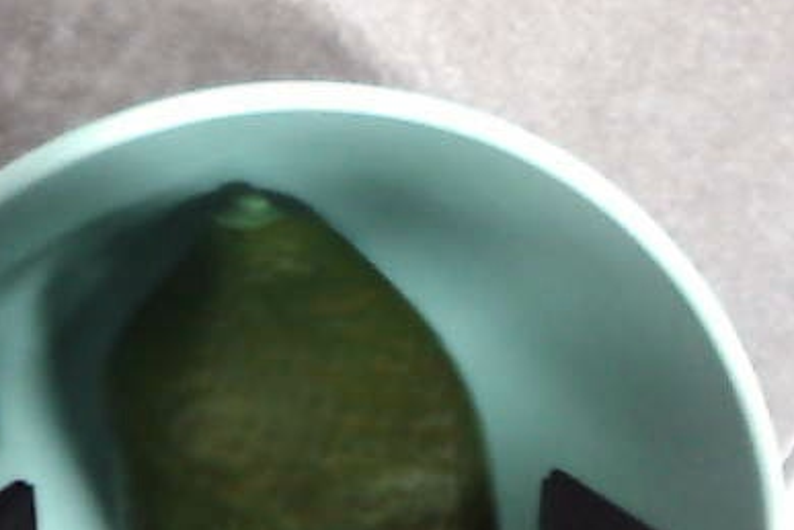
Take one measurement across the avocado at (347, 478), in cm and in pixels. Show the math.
Actual span ≈ 4.4 cm
Endpoints: (127, 504), (486, 463)
Span in pixels = √((486 - 127)² + (504 - 463)²) = 361 px
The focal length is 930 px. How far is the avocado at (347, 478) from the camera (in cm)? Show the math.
Distance from the camera = focal length · actual span / span in pixels = 930 · 4.4 / 361 = 11.3 cm
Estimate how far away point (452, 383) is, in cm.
11.9
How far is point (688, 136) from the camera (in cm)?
17.5
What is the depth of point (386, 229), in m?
0.140
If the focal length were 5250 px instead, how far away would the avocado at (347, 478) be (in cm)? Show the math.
Distance from the camera = focal length · actual span / span in pixels = 5250 · 4.4 / 361 = 64.0 cm
